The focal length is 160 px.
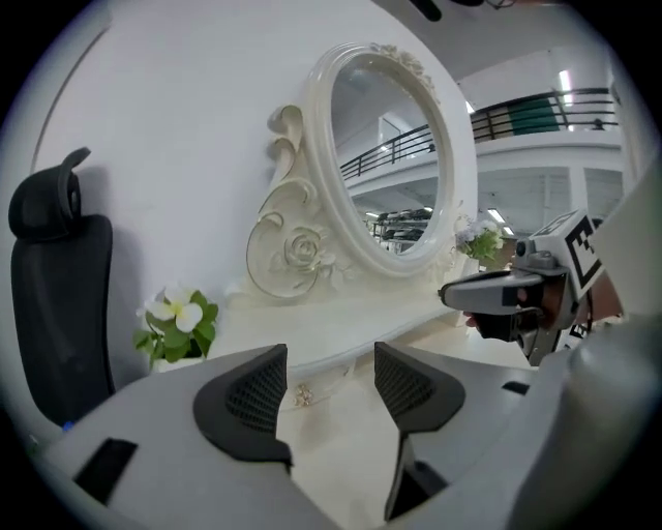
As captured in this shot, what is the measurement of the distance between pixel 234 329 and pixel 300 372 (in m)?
0.11

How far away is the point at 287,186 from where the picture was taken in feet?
0.71

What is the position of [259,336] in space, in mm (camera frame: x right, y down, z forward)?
(-86, 87, 169)

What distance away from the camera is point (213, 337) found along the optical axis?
0.477 ft

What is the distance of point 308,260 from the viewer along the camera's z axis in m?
0.24

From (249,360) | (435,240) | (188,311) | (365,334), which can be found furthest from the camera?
(435,240)

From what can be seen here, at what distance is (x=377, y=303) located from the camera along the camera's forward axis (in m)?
0.32

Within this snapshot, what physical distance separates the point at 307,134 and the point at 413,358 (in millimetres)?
297

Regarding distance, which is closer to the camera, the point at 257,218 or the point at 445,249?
the point at 257,218

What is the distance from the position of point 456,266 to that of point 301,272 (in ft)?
1.86

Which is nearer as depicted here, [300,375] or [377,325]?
[300,375]

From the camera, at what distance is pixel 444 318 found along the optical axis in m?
0.41

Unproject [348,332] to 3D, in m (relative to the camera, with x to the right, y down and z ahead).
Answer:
(0.023, 0.092, 0.199)

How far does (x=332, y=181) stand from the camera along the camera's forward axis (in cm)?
23.4

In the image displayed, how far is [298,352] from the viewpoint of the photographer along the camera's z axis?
15.1 cm

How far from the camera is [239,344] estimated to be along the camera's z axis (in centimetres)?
15.1

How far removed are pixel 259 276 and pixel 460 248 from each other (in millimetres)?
665

